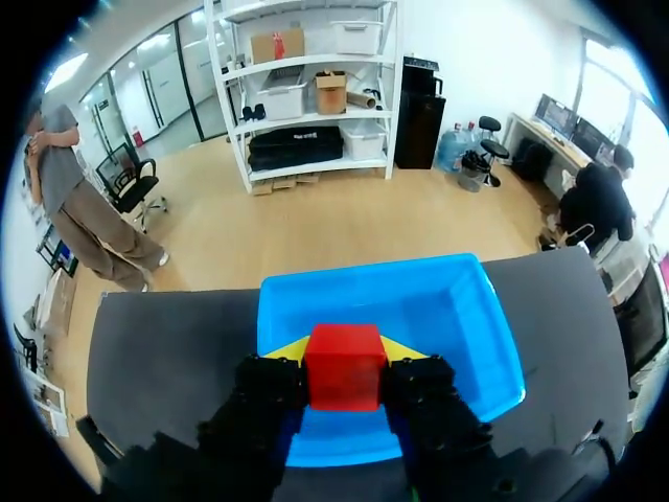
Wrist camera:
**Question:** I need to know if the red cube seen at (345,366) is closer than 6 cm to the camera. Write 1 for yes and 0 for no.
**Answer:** 0

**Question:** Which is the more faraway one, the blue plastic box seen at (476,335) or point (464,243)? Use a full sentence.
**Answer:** Measured from the camera, the farther of the blue plastic box seen at (476,335) and point (464,243) is point (464,243).

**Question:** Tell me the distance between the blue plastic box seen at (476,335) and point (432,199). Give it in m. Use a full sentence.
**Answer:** The 3D distance between the blue plastic box seen at (476,335) and point (432,199) comes to 1.480 m.

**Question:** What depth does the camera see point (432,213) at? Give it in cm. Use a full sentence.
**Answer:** Relative to the camera, point (432,213) sits at a depth of 140.2 cm.

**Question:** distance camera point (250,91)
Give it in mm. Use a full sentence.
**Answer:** Point (250,91) sits 1261 mm from the camera.

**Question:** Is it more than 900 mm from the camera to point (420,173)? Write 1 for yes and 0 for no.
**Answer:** 1

